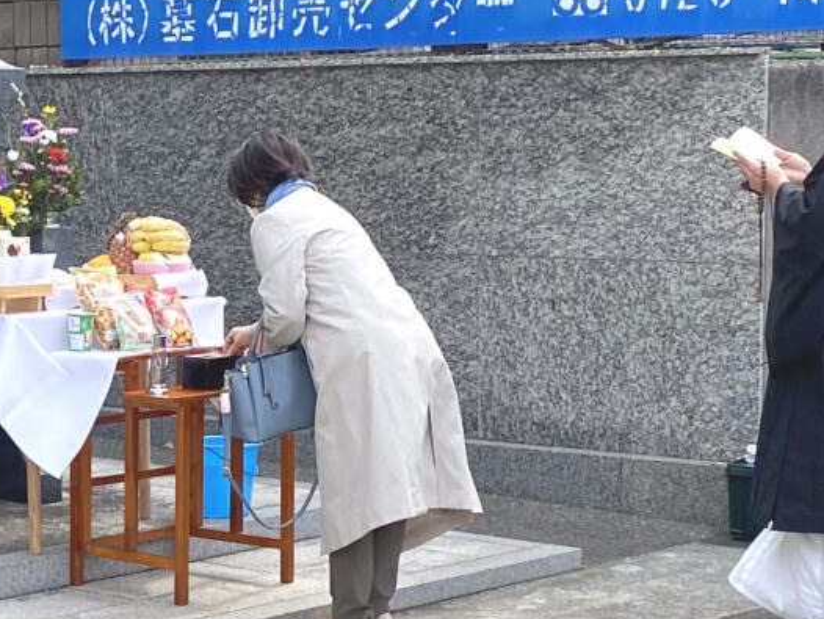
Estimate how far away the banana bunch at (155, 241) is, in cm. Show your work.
Endpoints: (127, 239), (191, 239)
Physical size ~ 22.9 cm
Size in the image = 191 - 127 = 64 px
Focal length ~ 1860 px
Depth = focal length * physical size / size in the image = 1860 * 22.9 / 64 = 665.5 cm
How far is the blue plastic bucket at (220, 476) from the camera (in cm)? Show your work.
Endpoints: (221, 435), (219, 520)
Physical size ~ 32.1 cm
Size in the image = sqrt((221 - 219)**2 + (520 - 435)**2) = 85 px
Depth = focal length * physical size / size in the image = 1860 * 32.1 / 85 = 702.4 cm
